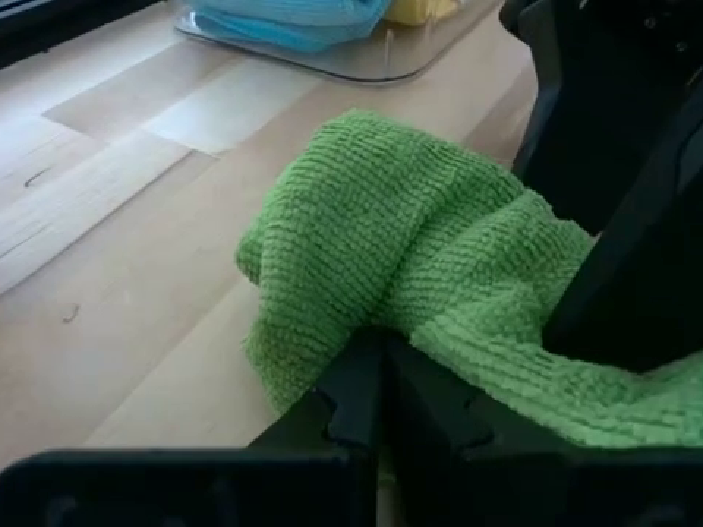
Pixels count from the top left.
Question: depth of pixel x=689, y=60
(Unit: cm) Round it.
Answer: Roughly 12 centimeters.

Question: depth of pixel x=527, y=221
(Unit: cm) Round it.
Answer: Roughly 10 centimeters.

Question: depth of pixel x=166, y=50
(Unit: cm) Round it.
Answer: Roughly 24 centimeters.

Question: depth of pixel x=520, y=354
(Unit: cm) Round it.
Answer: Roughly 8 centimeters.

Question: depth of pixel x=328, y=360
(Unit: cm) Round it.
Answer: Roughly 10 centimeters.

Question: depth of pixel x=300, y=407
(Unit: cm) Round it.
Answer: Roughly 7 centimeters.

